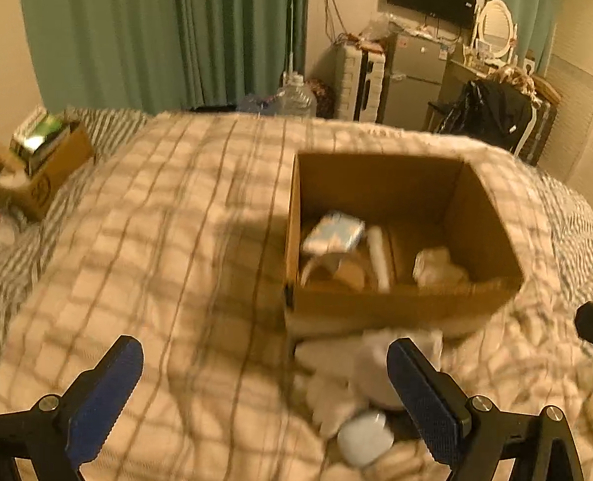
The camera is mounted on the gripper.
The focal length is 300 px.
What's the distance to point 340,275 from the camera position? ~32.9 centimetres
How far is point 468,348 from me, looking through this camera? ~29.0 centimetres
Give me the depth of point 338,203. ~38.0 centimetres
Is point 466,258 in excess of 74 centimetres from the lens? Nope
